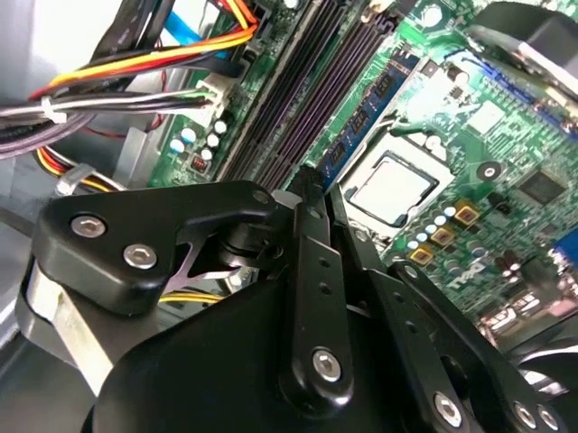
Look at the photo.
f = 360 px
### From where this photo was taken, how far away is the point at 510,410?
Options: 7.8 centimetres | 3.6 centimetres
7.8 centimetres

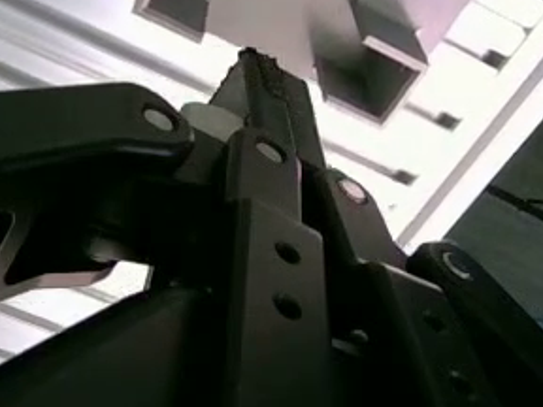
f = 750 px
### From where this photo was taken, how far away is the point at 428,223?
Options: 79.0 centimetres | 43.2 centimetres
43.2 centimetres

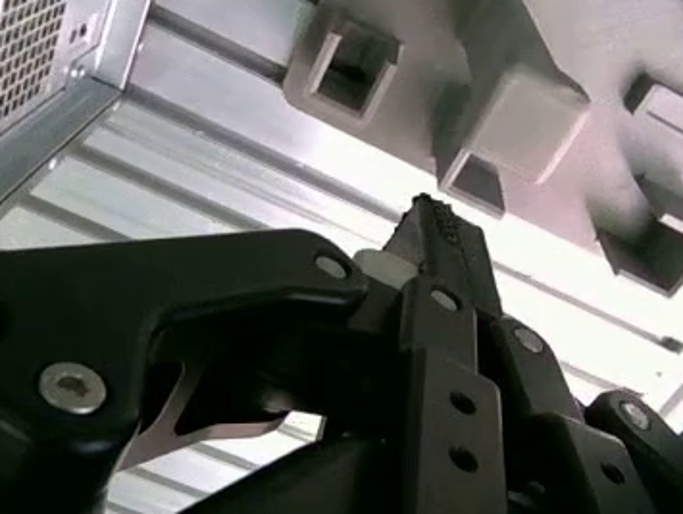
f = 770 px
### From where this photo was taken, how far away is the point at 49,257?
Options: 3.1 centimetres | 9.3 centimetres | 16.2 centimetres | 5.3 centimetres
9.3 centimetres

